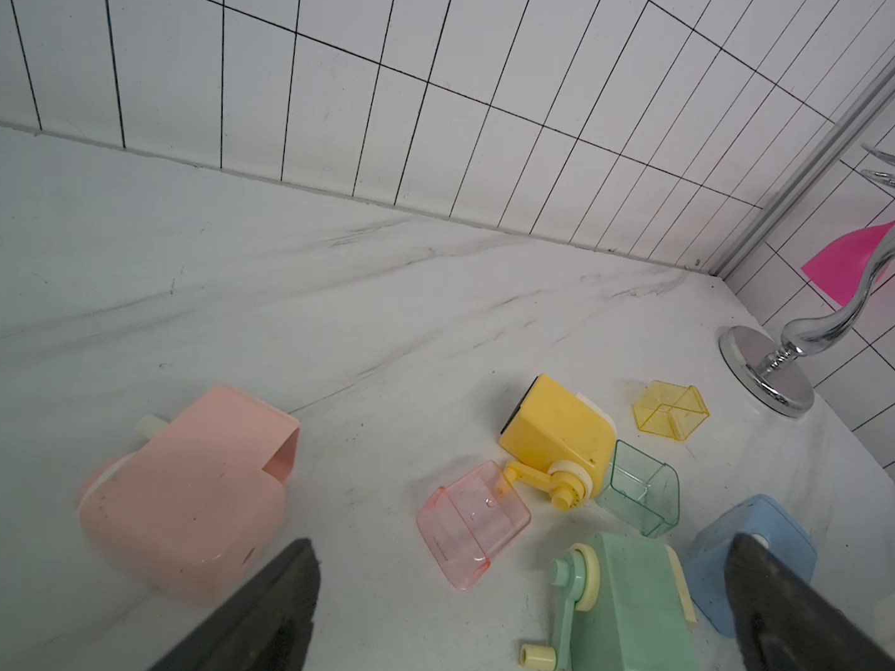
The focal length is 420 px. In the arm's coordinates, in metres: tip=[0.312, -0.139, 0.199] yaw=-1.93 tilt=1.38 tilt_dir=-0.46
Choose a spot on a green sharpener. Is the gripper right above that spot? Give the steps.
Green sharpener: pixel (631, 606)
Where the gripper would land: below the image
Error right in the image ≈ 0.140 m
Error up in the image ≈ 0.047 m
Image right, in the arm's axes = (cos(yaw), sin(yaw)) = (cos(-1.93), sin(-1.93)) = (-0.352, -0.936)
Image up, in the arm's axes = (-sin(yaw), cos(yaw)) = (0.936, -0.352)
Move = error right · image right + error up · image up = 0.140 · (-0.352, -0.936) + 0.047 · (0.936, -0.352) = (-0.005, -0.148) m
New position = tip + move = (0.312, -0.139) + (-0.005, -0.148) = (0.307, -0.287) m
Length of the move = √((-0.005)² + (-0.148)²) = 0.148 m
Lined up (within 0.02 m)? 0.148 ≥ 0.02, so no
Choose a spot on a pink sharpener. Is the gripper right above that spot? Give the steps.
Pink sharpener: pixel (186, 496)
Where the gripper would land: below the image
Error right in the image ≈ -0.094 m
Error up in the image ≈ 0.056 m
Image right, in the arm's axes = (cos(yaw), sin(yaw)) = (cos(-1.93), sin(-1.93)) = (-0.352, -0.936)
Image up, in the arm's axes = (-sin(yaw), cos(yaw)) = (0.936, -0.352)
Move = error right · image right + error up · image up = -0.094 · (-0.352, -0.936) + 0.056 · (0.936, -0.352) = (0.086, 0.068) m
New position = tip + move = (0.312, -0.139) + (0.086, 0.068) = (0.398, -0.071) m
Length of the move = √(0.086² + 0.068²) = 0.110 m
Lined up (within 0.02 m)? 0.110 ≥ 0.02, so no
